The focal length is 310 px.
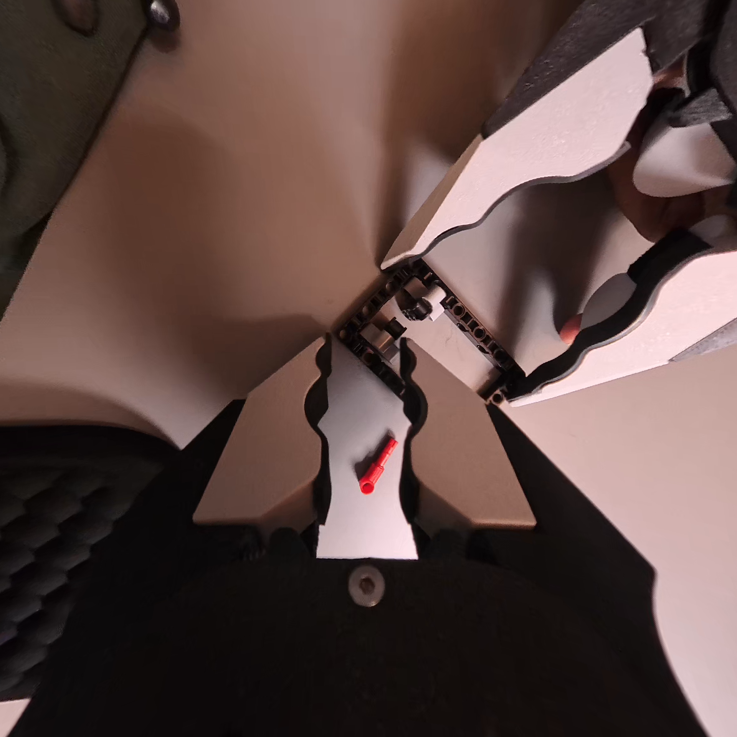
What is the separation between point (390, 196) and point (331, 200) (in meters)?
0.029

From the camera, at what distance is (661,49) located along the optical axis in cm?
7.9

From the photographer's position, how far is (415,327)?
0.161 metres

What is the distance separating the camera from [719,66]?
0.074 meters

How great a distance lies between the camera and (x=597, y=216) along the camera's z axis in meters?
0.164

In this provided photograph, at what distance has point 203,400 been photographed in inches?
6.06

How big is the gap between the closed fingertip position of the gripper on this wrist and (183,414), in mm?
99

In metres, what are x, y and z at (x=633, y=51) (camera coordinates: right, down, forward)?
(0.069, -0.082, 0.080)

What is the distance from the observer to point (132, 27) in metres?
0.120

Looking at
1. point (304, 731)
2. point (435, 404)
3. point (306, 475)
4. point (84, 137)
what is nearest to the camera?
point (304, 731)

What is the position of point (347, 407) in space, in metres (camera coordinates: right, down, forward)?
(-0.011, 0.020, 0.163)

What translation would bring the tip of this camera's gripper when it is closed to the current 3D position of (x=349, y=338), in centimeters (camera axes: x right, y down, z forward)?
(-1.0, 0.0, 0.2)

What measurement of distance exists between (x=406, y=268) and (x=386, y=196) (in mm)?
37

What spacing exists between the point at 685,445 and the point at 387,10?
0.285 m

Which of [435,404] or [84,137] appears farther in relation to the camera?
[84,137]

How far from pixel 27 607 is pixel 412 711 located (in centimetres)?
19.5

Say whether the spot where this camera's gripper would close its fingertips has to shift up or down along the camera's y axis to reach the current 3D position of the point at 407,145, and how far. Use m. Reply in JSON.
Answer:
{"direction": "up", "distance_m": 0.093}

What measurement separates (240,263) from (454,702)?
0.160 meters

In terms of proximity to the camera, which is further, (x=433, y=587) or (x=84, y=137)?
(x=84, y=137)

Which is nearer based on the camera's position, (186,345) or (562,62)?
(562,62)

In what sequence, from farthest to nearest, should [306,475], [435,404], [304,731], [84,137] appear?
[84,137] > [435,404] > [306,475] > [304,731]

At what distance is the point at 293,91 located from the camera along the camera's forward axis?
14.1 cm

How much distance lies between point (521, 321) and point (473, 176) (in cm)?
8.6

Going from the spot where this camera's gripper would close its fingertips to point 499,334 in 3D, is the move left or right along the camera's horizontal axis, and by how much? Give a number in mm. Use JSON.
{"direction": "right", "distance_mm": 71}

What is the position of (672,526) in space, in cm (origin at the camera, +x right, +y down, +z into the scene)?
(19.2, 10.0, 19.6)

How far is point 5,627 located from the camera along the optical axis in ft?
0.448

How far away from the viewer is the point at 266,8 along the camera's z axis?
13.5cm
